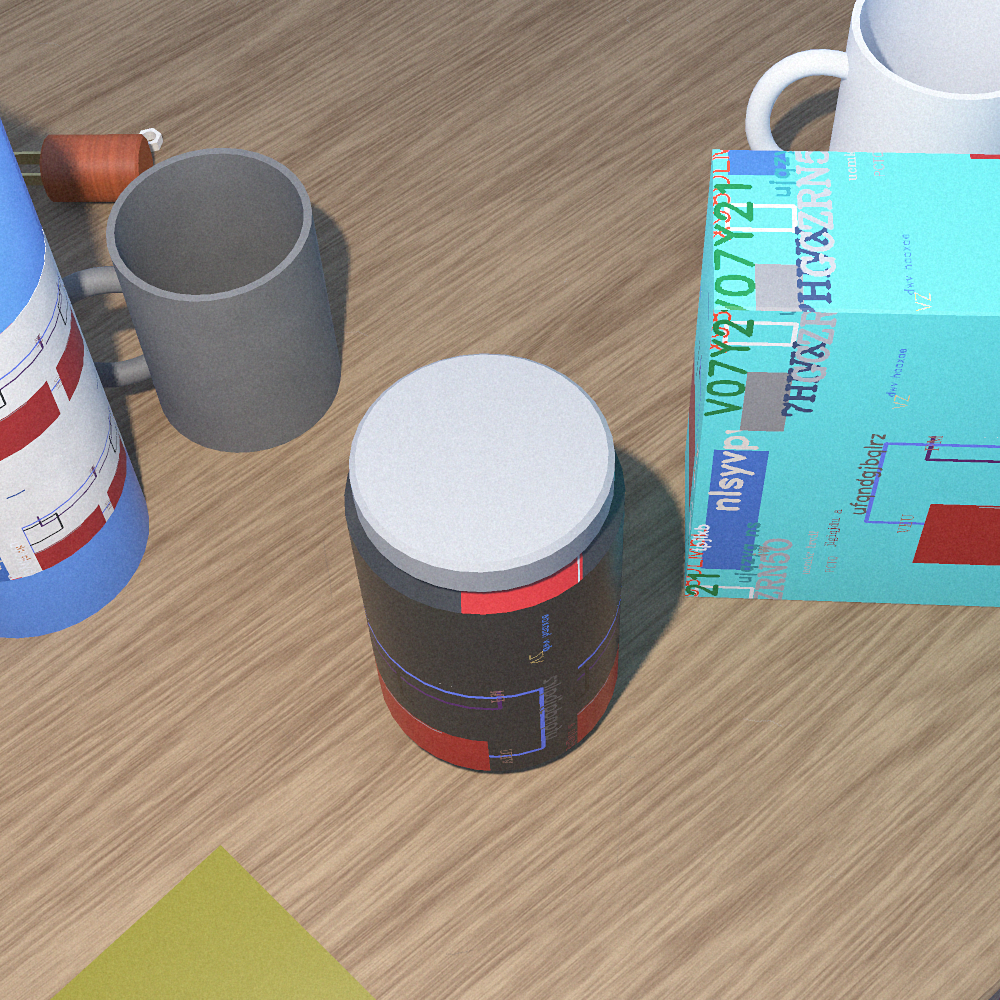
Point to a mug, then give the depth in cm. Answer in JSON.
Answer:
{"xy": [235, 340], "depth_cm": 62.0}

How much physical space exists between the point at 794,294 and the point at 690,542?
0.129 m

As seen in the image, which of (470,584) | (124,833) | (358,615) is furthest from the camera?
(358,615)

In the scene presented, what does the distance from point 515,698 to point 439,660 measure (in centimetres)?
3.2

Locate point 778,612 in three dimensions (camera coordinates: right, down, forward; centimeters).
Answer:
(10.2, 4.1, 62.8)

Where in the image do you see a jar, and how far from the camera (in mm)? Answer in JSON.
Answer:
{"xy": [489, 557], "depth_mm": 488}

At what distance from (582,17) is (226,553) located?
32.6cm

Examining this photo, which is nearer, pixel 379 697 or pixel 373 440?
pixel 373 440

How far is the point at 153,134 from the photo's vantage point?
0.772 metres

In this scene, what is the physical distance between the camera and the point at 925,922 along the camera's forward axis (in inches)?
22.12

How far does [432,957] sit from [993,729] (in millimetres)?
210

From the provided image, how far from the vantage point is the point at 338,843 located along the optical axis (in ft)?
1.919

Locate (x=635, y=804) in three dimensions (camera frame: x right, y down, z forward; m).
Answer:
(0.046, 0.104, 0.589)

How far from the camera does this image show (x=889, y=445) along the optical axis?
0.546 metres

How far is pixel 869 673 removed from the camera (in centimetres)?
61.3

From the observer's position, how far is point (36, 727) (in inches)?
24.15

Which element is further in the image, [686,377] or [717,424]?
[686,377]

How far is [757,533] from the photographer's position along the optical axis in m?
0.594

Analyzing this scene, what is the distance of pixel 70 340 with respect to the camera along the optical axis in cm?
55.6
